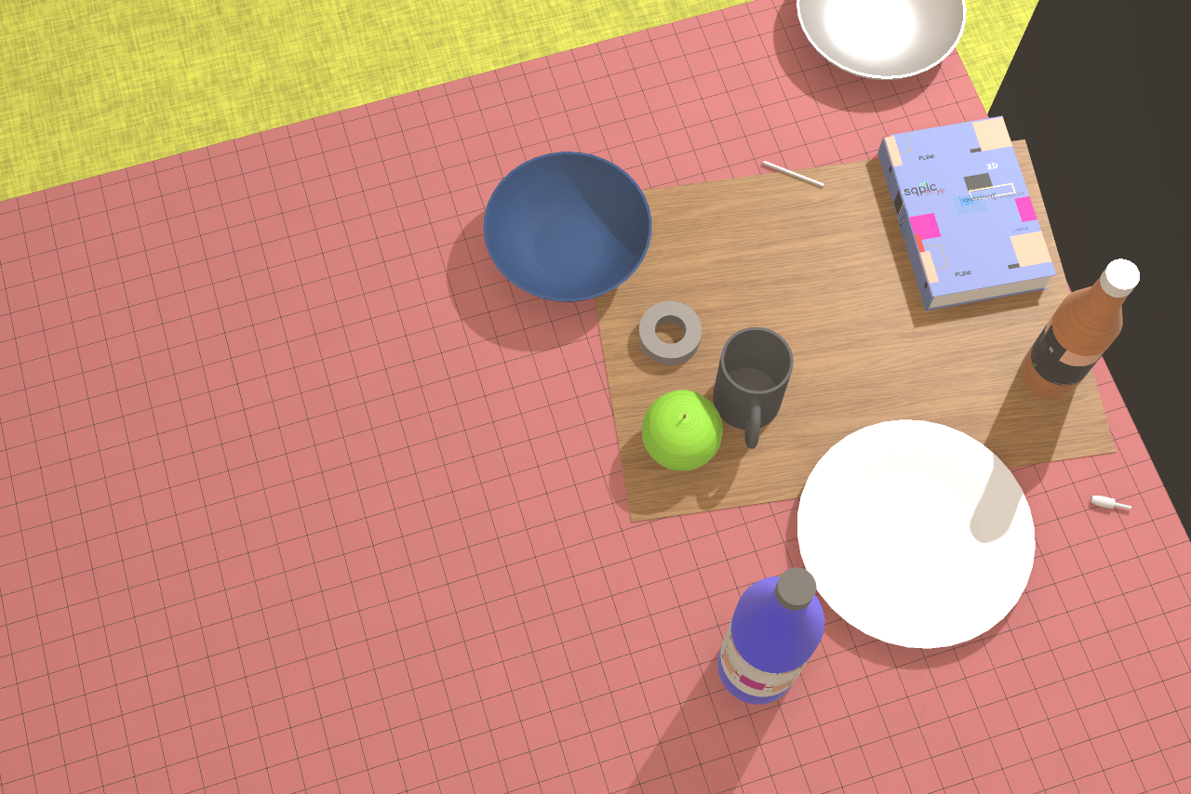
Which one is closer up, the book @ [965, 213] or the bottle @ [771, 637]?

The bottle is the nearer one.

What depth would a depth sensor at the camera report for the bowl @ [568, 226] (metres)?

Its depth is about 1.62 m.

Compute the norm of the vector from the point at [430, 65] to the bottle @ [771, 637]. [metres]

The distance is about 1.43 m.

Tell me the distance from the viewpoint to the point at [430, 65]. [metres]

The point at [430, 65] sits about 2.42 m away.

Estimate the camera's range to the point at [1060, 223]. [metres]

Approximately 2.09 m.

